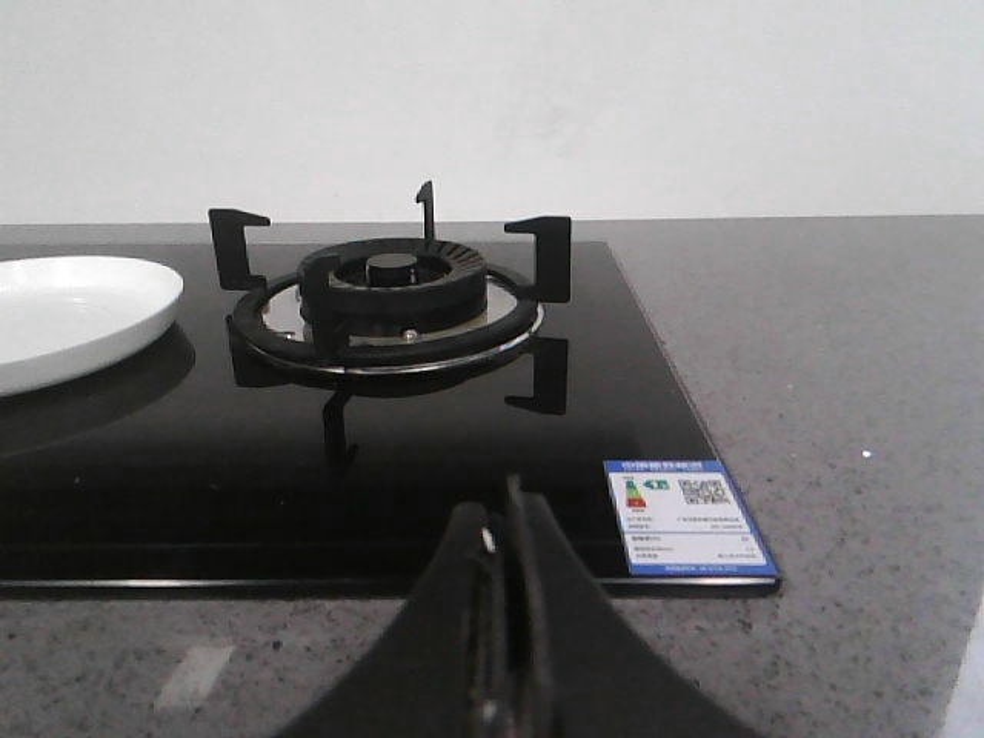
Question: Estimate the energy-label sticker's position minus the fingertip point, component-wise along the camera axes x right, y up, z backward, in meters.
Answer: (0.066, -0.028, -0.149)

